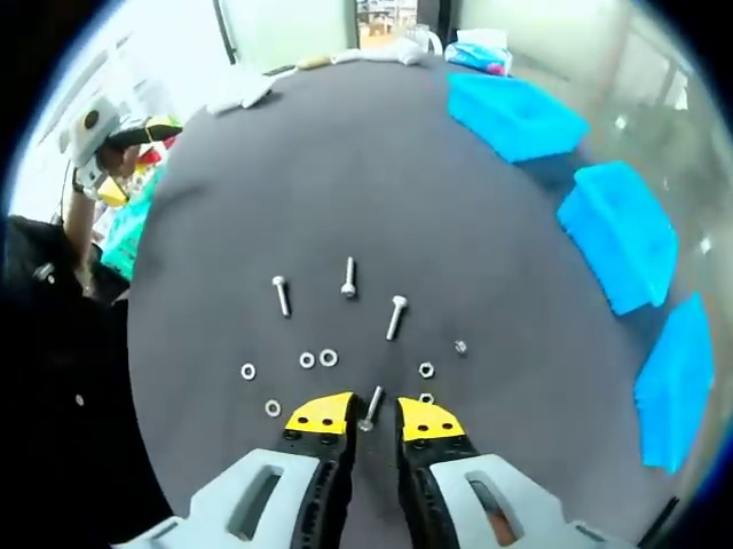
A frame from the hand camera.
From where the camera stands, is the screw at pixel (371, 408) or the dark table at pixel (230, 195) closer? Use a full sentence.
Looking at the screw at pixel (371, 408) and the dark table at pixel (230, 195), what sits nearer the lens is the screw.
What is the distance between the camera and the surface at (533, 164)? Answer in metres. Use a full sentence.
In camera coordinates, the surface at (533, 164) has a depth of 0.195 metres.
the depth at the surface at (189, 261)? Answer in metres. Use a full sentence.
Seen from the camera, the surface at (189, 261) lies at a depth of 0.159 metres.
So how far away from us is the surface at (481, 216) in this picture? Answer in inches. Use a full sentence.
In this image, the depth of the surface at (481, 216) is roughly 6.5 inches.
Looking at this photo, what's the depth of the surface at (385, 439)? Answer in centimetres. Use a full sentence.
Relative to the camera, the surface at (385, 439) sits at a depth of 11.1 centimetres.
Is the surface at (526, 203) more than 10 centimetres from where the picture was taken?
yep
